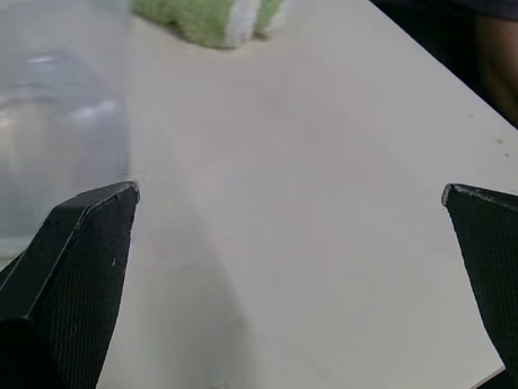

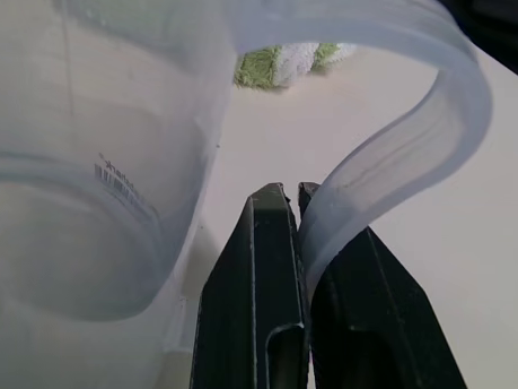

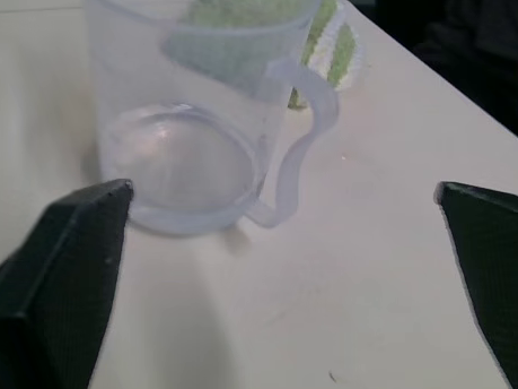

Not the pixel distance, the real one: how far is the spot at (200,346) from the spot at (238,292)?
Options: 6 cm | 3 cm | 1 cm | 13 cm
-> 3 cm
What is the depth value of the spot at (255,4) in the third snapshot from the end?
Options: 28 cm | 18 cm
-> 28 cm
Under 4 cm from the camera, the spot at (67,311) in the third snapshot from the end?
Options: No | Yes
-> No
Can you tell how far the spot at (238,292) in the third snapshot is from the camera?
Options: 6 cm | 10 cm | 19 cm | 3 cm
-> 19 cm
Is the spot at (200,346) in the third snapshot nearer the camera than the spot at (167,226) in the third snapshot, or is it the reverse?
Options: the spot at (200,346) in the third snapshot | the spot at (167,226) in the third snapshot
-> the spot at (200,346) in the third snapshot
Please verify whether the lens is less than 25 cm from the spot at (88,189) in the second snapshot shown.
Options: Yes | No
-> Yes
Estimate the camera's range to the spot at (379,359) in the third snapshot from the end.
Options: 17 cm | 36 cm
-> 17 cm
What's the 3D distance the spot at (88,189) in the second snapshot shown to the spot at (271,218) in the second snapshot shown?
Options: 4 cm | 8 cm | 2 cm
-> 8 cm
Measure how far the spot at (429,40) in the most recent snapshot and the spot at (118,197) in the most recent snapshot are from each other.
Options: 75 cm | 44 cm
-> 75 cm
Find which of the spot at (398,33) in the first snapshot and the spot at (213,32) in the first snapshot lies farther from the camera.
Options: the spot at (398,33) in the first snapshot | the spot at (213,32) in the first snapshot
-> the spot at (398,33) in the first snapshot
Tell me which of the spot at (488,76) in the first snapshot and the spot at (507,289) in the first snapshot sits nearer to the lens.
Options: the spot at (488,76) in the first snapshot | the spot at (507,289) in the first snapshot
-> the spot at (507,289) in the first snapshot
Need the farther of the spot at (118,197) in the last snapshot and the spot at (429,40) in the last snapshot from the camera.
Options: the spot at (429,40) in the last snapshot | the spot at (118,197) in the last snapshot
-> the spot at (429,40) in the last snapshot
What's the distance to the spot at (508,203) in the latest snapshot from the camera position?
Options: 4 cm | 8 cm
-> 8 cm
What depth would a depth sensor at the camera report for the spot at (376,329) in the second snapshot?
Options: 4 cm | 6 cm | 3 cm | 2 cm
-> 6 cm
